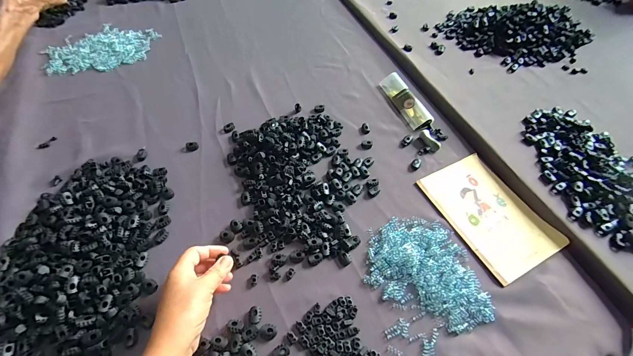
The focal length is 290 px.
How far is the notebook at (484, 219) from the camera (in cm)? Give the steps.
Endpoints: (451, 164), (538, 264)
Actual size ~ 22.5 cm
Apparent size = sqrt((538 - 451)**2 + (264 - 164)**2) = 133 px
Depth = focal length * actual size / apparent size = 290 * 22.5 / 133 = 49.1 cm
